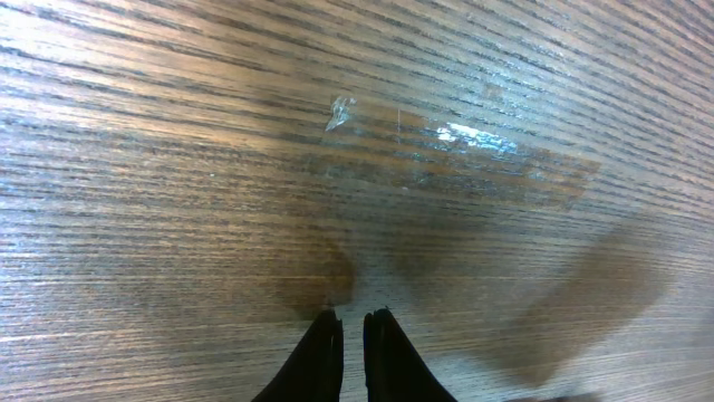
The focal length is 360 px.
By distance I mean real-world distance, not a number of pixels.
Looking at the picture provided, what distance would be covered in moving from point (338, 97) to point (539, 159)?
0.063 meters

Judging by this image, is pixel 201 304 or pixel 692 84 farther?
pixel 692 84

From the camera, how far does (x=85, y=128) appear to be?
6.0 centimetres

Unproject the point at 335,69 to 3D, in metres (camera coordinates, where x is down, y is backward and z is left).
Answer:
(-0.026, -0.071, 0.005)

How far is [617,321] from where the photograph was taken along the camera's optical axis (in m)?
0.172

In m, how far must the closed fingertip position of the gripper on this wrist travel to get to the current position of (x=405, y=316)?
0.024

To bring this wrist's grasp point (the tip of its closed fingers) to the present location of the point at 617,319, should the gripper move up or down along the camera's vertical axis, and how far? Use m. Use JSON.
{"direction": "down", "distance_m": 0.023}

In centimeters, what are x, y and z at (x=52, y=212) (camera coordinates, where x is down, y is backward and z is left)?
(0.2, -6.4, 5.5)

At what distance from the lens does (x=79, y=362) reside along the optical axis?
80mm

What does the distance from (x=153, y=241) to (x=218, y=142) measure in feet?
0.081

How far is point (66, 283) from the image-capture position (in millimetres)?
71

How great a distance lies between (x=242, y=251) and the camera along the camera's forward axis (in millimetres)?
82

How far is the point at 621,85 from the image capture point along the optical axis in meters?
0.101

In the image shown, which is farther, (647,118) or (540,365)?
(540,365)

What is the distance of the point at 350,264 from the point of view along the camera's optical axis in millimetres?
95

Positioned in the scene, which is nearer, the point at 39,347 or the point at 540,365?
the point at 39,347

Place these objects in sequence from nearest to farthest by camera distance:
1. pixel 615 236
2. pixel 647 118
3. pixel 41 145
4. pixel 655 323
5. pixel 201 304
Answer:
pixel 41 145
pixel 201 304
pixel 647 118
pixel 615 236
pixel 655 323

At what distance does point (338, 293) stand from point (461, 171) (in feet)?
0.150

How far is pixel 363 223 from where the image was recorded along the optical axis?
90 millimetres

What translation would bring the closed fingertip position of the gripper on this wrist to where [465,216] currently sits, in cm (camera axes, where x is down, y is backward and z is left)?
(-3.0, -0.7, -3.1)

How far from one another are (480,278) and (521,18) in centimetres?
7.6

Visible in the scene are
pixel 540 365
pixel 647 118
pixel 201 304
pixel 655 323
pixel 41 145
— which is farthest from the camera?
pixel 655 323

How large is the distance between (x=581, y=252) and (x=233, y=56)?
134 mm

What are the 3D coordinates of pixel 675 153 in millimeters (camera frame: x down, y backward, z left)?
(-17, -126, -112)

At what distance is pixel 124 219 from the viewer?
6.9 cm

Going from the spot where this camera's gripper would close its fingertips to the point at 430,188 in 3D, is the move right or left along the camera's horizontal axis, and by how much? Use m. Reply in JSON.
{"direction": "right", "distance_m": 0.019}

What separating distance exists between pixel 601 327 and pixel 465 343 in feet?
0.280
